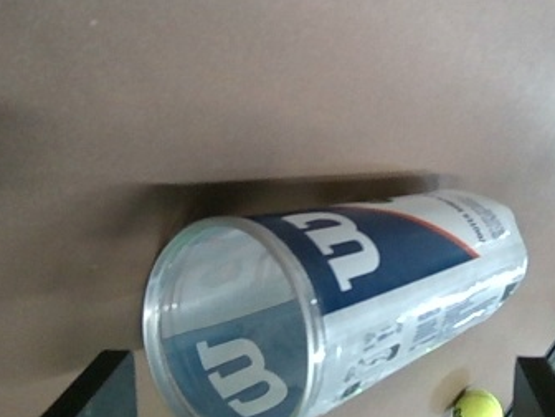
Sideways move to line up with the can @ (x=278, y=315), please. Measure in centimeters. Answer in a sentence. The side offset from the fingertips to the can @ (x=278, y=315) works out to 1.8 cm to the left.
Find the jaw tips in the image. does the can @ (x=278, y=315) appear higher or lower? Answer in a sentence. The can @ (x=278, y=315) is higher in the image.
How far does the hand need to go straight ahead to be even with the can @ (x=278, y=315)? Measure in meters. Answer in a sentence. For the fingertips to be even with the can @ (x=278, y=315), the arm must advance 0.042 m.
